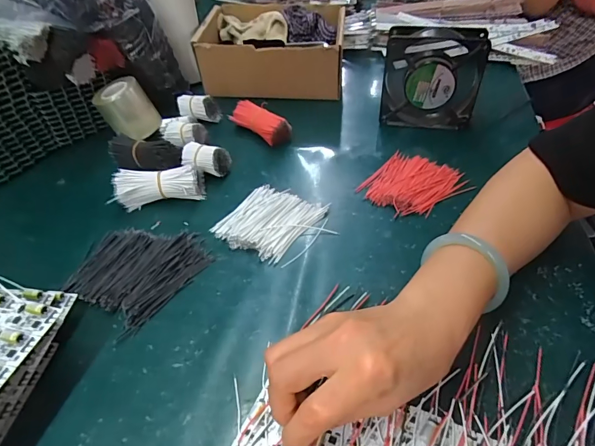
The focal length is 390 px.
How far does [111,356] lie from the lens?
1.012ft

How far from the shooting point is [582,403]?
0.869 feet

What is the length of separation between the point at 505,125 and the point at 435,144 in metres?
0.107

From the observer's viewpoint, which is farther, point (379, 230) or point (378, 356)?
point (379, 230)

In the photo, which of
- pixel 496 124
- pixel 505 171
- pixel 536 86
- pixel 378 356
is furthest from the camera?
pixel 536 86

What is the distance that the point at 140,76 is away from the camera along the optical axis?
53.3 centimetres

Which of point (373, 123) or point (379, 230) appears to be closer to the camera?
point (379, 230)

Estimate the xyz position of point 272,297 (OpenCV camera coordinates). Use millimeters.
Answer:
(-22, 66, 345)

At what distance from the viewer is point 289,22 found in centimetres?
62.6

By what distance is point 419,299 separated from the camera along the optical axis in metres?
0.272

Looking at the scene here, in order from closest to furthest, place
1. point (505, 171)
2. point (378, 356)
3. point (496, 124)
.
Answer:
point (378, 356) → point (505, 171) → point (496, 124)

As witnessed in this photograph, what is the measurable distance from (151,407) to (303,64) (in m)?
0.469

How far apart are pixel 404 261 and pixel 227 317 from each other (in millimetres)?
172

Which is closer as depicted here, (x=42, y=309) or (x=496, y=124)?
(x=42, y=309)

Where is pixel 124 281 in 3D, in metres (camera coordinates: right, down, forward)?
(-0.154, 0.053, 0.351)

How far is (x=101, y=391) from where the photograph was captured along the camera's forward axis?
289 mm

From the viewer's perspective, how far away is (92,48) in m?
0.480

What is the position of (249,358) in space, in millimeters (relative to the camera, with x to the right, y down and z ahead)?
(-37, 108, 308)

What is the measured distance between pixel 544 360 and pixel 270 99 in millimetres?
484

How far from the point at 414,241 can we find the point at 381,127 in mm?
213

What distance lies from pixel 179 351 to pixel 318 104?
431mm

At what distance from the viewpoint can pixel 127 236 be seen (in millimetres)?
395

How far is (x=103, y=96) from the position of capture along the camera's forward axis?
48.5cm
